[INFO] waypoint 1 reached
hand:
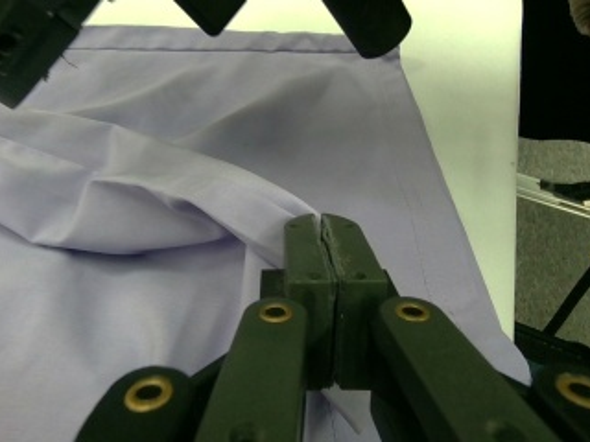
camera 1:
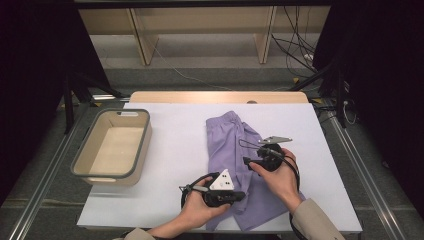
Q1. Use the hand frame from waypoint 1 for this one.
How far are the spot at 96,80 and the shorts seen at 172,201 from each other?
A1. 11.4 cm

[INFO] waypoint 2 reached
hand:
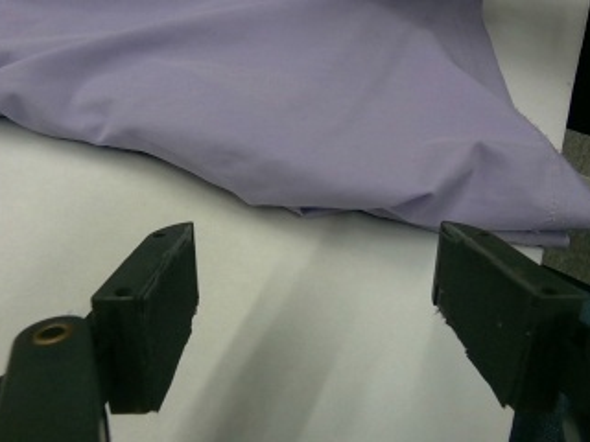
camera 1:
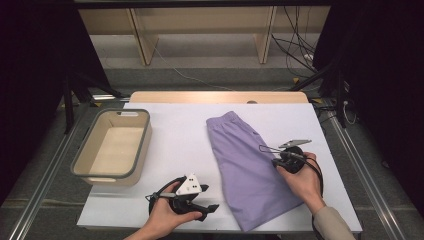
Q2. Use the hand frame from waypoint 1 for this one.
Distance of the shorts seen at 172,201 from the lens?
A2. 15.0 cm

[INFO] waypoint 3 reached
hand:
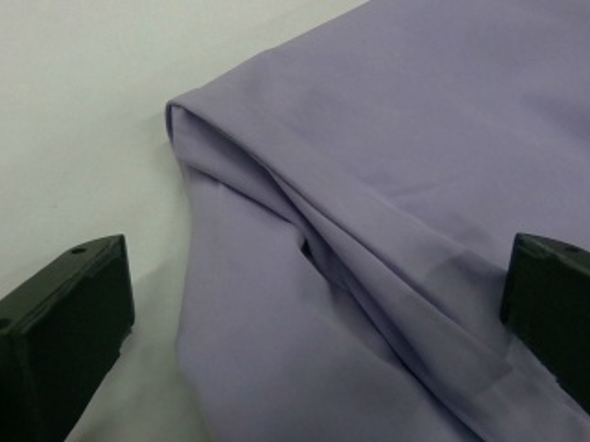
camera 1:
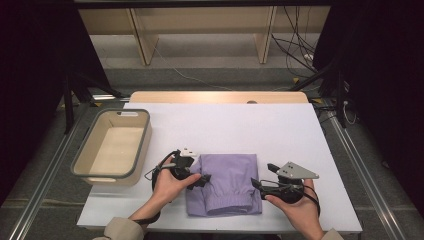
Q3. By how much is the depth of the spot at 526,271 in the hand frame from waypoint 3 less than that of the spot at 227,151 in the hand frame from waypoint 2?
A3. 8.1 cm

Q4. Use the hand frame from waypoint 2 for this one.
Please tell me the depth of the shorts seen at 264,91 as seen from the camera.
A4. 20.1 cm

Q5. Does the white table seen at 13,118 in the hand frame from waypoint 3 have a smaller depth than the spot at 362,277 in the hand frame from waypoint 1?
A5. no

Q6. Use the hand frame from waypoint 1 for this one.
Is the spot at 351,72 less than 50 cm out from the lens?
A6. yes

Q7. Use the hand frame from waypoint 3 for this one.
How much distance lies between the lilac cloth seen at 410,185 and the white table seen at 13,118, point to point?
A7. 11.8 cm

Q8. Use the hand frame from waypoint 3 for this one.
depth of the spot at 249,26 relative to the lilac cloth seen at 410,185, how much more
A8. 5.0 cm

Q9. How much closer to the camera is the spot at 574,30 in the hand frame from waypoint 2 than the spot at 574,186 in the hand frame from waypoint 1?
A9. 87.2 cm

